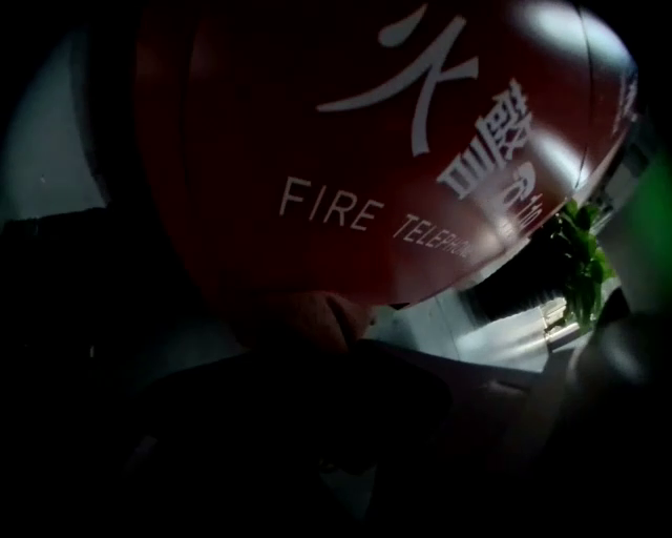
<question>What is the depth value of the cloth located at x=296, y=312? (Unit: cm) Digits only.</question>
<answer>8.6</answer>
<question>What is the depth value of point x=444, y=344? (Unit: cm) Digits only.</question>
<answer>34.2</answer>
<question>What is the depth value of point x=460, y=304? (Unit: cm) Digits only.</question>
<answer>49.0</answer>
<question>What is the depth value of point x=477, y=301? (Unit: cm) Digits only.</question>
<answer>57.1</answer>
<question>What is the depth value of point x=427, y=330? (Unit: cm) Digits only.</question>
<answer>33.6</answer>
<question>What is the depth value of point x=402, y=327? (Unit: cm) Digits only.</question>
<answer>30.3</answer>
